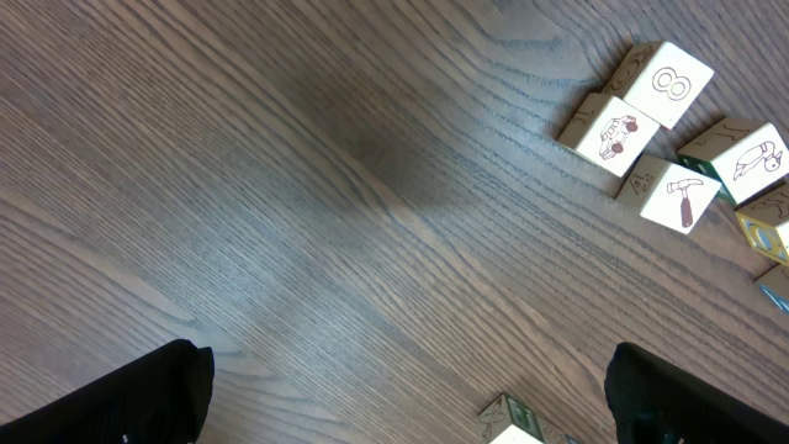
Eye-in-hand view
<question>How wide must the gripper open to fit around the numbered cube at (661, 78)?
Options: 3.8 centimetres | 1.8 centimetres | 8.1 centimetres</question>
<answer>3.8 centimetres</answer>
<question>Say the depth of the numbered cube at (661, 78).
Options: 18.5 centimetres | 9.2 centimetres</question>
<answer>18.5 centimetres</answer>
